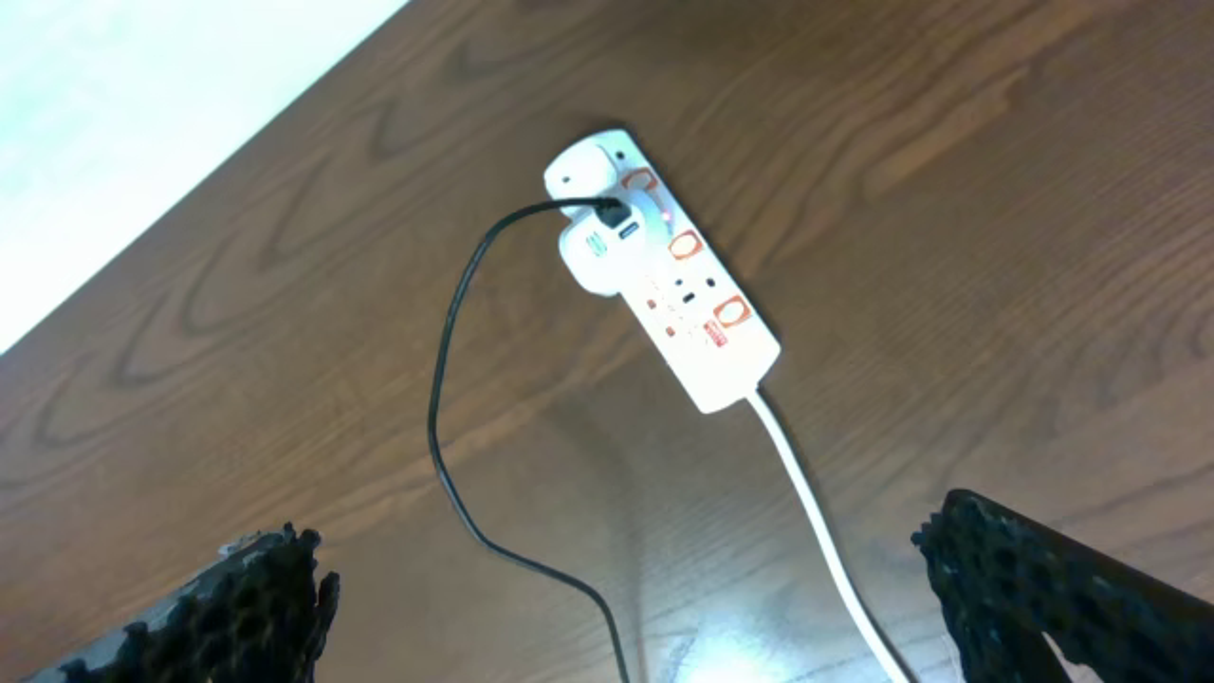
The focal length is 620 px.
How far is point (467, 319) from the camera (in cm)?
47.2
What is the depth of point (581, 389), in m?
0.44
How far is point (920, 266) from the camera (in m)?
0.39
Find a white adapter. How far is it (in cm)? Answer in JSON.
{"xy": [638, 255], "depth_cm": 38.2}
